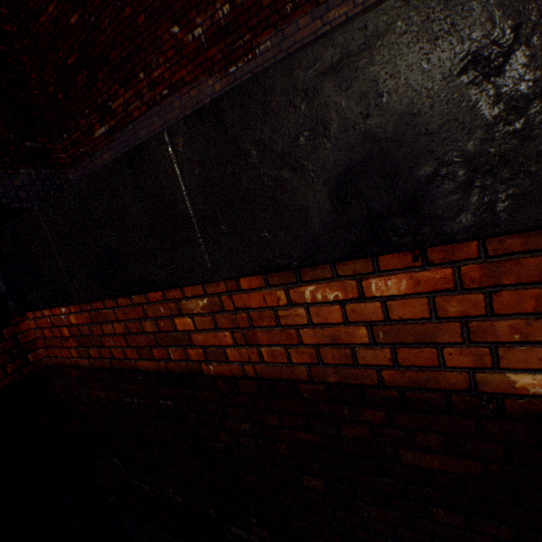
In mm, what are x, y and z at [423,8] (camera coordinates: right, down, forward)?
(386, -666, 688)

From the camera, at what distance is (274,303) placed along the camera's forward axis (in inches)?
48.9

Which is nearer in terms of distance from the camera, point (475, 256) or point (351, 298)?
point (475, 256)

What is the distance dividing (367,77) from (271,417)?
155 cm

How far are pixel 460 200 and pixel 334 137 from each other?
1.37 feet

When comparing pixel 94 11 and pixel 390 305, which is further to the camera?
pixel 94 11

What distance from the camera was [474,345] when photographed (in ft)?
3.05

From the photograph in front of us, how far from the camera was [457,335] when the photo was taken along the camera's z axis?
0.94m

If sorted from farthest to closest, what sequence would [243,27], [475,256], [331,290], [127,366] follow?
1. [243,27]
2. [127,366]
3. [331,290]
4. [475,256]

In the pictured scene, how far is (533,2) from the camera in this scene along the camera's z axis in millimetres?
607

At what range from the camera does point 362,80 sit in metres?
0.79

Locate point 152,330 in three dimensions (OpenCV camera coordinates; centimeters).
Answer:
(-75, 38, 172)

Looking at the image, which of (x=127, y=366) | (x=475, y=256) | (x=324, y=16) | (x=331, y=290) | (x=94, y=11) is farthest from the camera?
(x=94, y=11)

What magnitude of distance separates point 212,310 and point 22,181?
16.8 ft

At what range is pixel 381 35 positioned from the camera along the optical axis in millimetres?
740

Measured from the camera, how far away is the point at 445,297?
36.4 inches

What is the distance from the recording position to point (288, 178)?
972 mm

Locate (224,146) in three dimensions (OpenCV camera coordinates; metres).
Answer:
(-0.18, -0.48, 1.04)

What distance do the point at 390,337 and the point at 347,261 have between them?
1.12 feet

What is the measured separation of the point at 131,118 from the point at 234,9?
2.11 metres

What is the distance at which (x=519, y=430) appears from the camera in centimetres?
95

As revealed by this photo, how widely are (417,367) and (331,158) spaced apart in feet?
2.76

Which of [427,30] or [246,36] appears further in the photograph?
[246,36]
